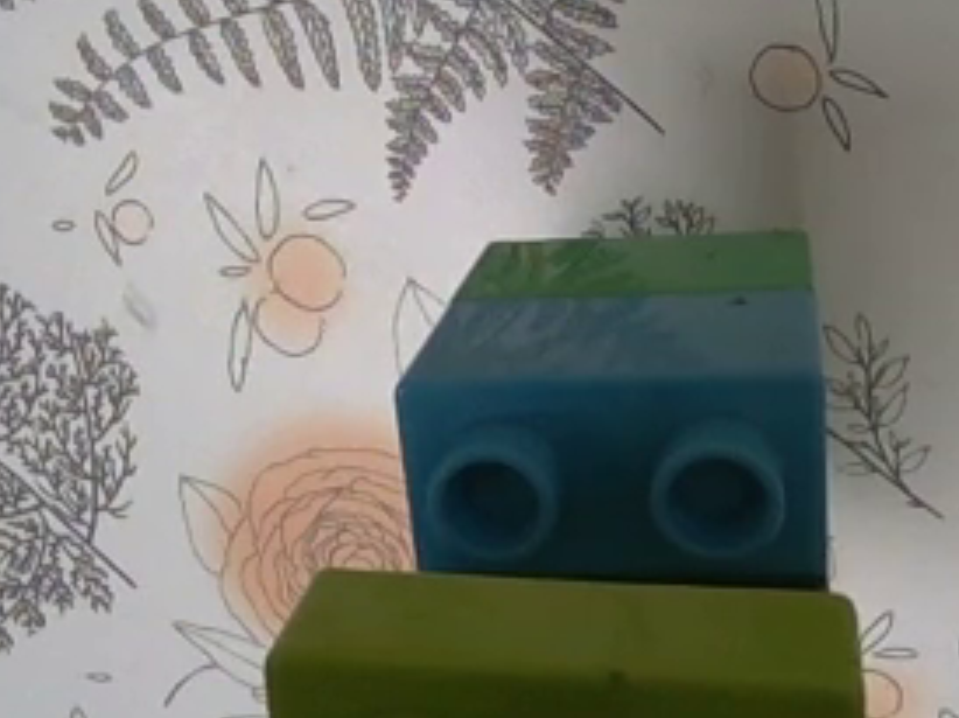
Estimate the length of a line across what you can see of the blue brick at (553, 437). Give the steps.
Real size ≈ 3.1 cm
Edges: (404, 437), (824, 437)
Size in the image = 824 − 404 = 420 px
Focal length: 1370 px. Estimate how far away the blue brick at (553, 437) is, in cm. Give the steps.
Depth = focal length × real size / size in the image = 1370 × 3.1 / 420 = 10.1 cm
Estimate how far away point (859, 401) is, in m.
0.178
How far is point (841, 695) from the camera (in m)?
0.080
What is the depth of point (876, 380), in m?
0.176
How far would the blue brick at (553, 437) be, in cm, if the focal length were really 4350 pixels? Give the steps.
Depth = focal length × real size / size in the image = 4350 × 3.1 / 420 = 32.1 cm
